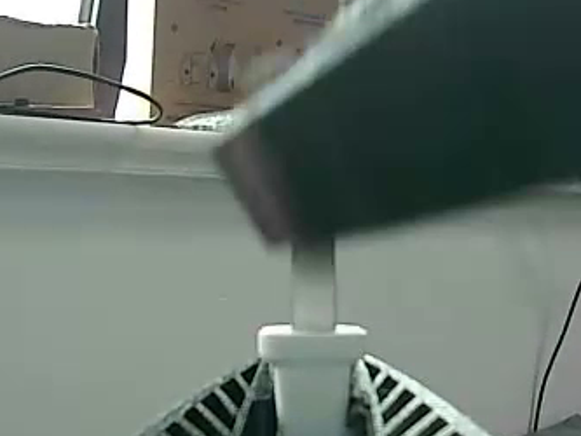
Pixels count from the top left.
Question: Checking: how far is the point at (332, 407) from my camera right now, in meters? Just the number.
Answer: 0.118

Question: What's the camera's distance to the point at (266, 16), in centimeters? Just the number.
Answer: 54.0

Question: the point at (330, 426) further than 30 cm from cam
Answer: No

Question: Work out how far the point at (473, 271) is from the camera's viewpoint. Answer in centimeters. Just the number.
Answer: 64.9

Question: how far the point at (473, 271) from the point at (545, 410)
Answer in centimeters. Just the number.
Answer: 18.0

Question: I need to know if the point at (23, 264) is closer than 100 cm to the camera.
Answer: Yes

